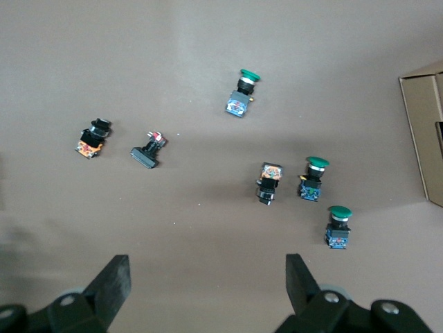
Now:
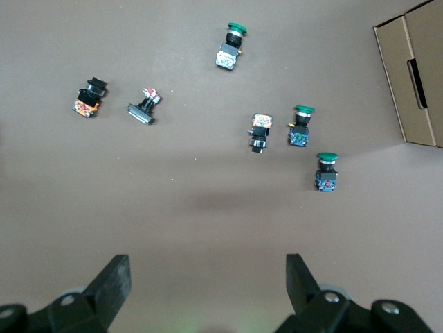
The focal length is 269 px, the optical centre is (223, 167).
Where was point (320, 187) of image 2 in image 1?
[330, 243]
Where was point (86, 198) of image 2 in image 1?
[86, 235]
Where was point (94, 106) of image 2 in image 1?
[97, 147]
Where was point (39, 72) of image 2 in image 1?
[44, 109]
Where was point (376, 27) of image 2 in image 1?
[402, 78]
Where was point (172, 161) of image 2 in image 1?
[174, 206]
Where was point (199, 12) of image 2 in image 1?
[210, 55]
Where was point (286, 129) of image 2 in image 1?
[297, 180]
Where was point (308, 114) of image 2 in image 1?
[321, 168]
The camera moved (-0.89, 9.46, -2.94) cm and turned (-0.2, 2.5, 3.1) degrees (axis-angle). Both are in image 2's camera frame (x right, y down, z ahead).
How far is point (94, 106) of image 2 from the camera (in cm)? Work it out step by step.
In image 1: (97, 147)
Lens distortion: small
With the camera's turn undone = (97, 147) rotated by (0.2, -2.5, -3.1) degrees = (81, 153)
Shift in y = 153 - 106 = 47 px
Pixels from centre = 153 - 167 = -14 px
Depth = (focal length * move down - pixels from centre * move ahead) / shift = (269 * 9.46 - (-14) * (-2.94)) / 47 = (2544.74 - 41.16) / 47 = 2503.58 / 47 = 53.3 cm
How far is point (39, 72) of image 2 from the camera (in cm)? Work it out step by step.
In image 1: (44, 109)
Lens distortion: small
With the camera's turn undone = (44, 109) rotated by (0.2, -2.5, -3.1) degrees = (23, 117)
Shift in y = 117 - 72 = 45 px
Pixels from centre = 117 - 167 = -50 px
Depth = (focal length * move down - pixels from centre * move ahead) / shift = (269 * 9.46 - (-50) * (-2.94)) / 45 = (2544.74 - 147) / 45 = 2397.74 / 45 = 53.3 cm
